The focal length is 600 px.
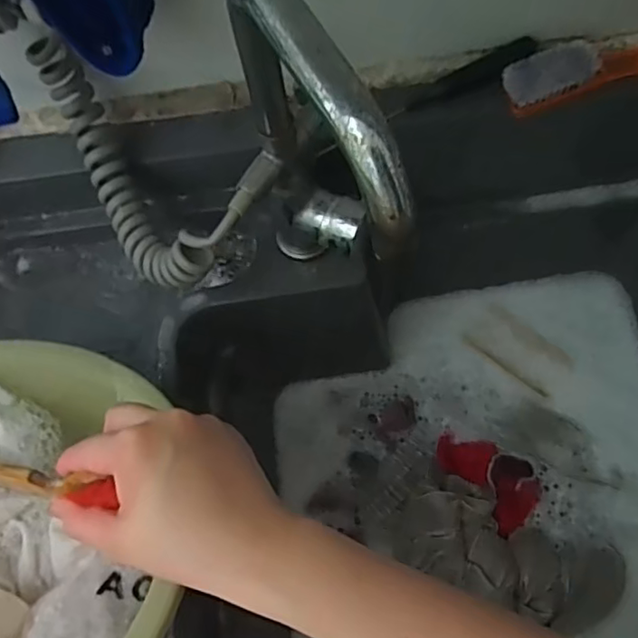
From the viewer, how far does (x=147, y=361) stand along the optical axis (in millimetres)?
560

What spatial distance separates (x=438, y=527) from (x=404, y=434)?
0.120 metres

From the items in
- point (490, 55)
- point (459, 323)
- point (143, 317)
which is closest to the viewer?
point (490, 55)

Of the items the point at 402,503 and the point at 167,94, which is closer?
the point at 167,94

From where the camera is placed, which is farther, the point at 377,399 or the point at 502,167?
the point at 377,399

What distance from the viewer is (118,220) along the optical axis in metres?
0.534

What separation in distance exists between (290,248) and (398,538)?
342mm

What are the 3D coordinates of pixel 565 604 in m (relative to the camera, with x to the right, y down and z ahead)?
(0.264, 0.306, 0.607)

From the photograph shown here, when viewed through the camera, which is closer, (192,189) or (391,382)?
(192,189)

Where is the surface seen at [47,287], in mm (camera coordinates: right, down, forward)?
(-269, -30, 620)

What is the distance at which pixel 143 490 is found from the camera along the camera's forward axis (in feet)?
0.949

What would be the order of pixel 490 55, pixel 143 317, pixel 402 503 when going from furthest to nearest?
pixel 402 503
pixel 143 317
pixel 490 55

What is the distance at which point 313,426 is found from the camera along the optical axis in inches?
28.54

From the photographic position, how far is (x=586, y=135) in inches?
24.72

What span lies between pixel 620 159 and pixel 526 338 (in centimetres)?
22.4

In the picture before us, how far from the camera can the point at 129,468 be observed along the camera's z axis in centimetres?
29.3

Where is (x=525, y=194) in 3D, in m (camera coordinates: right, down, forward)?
(0.225, -0.135, 0.649)

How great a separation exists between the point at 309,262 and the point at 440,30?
234 mm

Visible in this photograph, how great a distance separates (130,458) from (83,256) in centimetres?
38.3

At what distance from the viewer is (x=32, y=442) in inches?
17.01

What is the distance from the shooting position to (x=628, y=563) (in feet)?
2.042

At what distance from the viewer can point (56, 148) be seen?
1.908ft

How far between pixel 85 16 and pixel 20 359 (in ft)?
0.798
